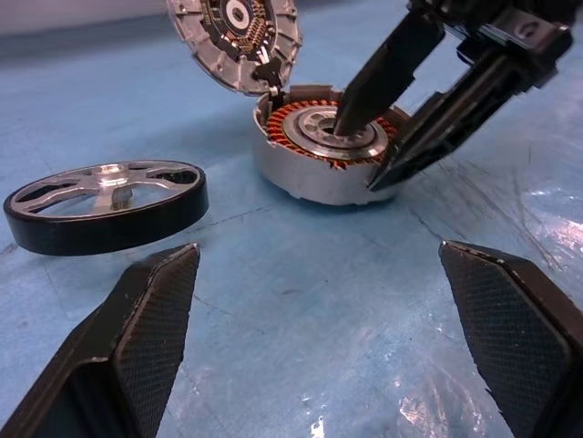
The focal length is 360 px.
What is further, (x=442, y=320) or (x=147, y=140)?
(x=147, y=140)

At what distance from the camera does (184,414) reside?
0.453ft

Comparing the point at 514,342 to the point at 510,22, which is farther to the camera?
the point at 510,22

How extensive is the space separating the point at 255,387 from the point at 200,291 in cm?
5.5

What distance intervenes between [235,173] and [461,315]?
0.181m

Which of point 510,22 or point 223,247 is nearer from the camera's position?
point 510,22

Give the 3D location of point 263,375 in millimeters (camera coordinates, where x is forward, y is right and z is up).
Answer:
(149, -12, -65)

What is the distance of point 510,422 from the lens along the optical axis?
0.073 metres

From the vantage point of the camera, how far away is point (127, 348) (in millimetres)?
62

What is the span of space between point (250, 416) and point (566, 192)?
244mm

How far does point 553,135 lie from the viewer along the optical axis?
29.0 cm

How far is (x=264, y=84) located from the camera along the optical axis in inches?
9.45

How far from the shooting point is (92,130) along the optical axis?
0.927 ft

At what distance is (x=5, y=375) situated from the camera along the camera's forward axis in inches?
5.89

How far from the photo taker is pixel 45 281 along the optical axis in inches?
7.19

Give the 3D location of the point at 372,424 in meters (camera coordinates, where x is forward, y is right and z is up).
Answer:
(0.136, 0.031, -0.079)

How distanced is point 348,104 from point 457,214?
0.313 ft

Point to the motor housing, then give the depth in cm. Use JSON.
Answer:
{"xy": [323, 151], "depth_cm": 20.5}
